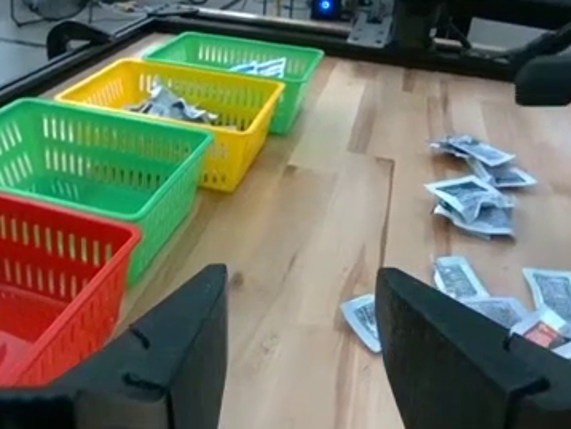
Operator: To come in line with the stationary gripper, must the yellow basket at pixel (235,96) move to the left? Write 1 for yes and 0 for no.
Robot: 0
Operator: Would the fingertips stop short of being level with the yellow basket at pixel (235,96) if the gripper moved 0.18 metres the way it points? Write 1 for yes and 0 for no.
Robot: 1
